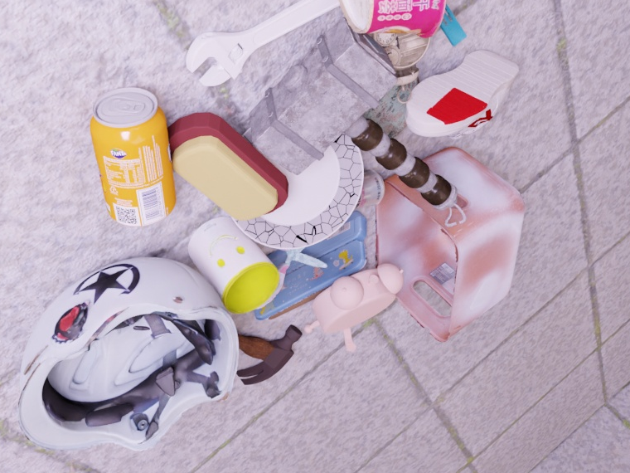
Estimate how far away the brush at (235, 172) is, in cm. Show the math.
Edge pixels: (173, 122), (274, 210)
Physical span across the line of sight ≈ 15.8 cm
Span in pixels = √((274 − 173)² + (210 − 122)²) = 134 px
Focal length ≈ 760 px
Distance = focal length × physical span / span in pixels = 760 × 15.8 / 134 = 89.6 cm
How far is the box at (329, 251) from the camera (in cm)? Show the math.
Edge pixels: (254, 311), (366, 254)
Physical span across the line of sight ≈ 19.2 cm
Span in pixels = √((366 − 254)² + (311 − 254)²) = 126 px
Distance = focal length × physical span / span in pixels = 760 × 19.2 / 126 = 115.8 cm
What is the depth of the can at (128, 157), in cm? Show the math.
Edge pixels: (123, 87), (141, 226)
Physical span across the line of sight ≈ 15.2 cm
Span in pixels = √((141 − 123)² + (226 − 87)²) = 140 px
Distance = focal length × physical span / span in pixels = 760 × 15.2 / 140 = 82.5 cm
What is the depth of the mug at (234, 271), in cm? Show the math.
Edge pixels: (204, 223), (264, 304)
Physical span across the line of sight ≈ 13.3 cm
Span in pixels = √((264 − 204)² + (304 − 223)²) = 101 px
Distance = focal length × physical span / span in pixels = 760 × 13.3 / 101 = 100.1 cm
